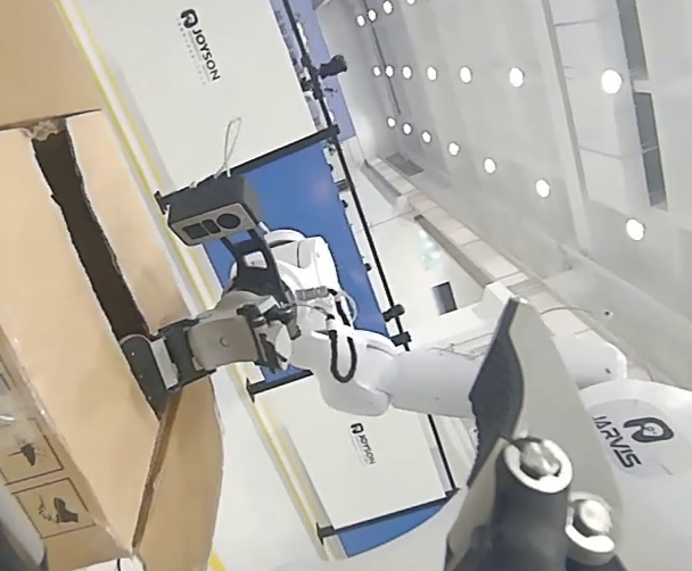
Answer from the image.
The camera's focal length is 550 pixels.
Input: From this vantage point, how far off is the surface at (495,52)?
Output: The range from the camera to the surface at (495,52) is 695.3 centimetres.
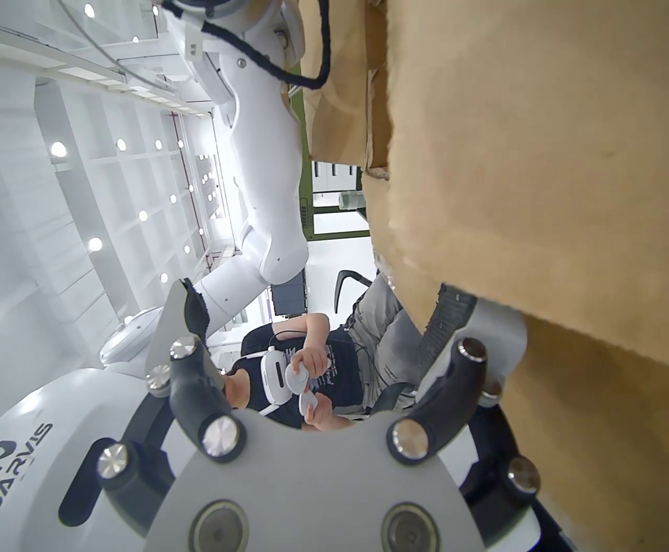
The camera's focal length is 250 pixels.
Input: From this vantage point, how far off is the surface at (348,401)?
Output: The range from the camera to the surface at (348,401) is 80.4 centimetres.
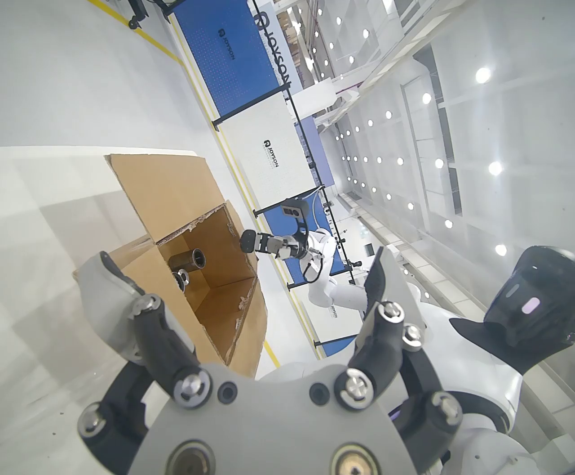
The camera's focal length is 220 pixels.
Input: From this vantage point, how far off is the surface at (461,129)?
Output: The range from the camera to the surface at (461,129) is 421.0 centimetres.
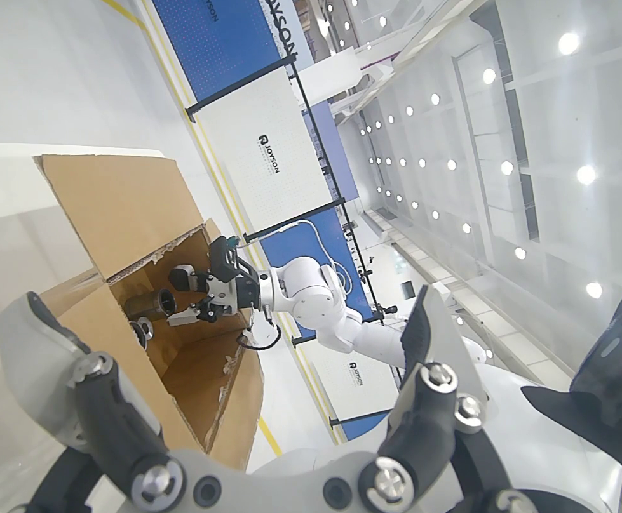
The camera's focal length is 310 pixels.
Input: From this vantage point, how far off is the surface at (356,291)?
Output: The range from the camera to the surface at (356,291) is 357.3 centimetres.
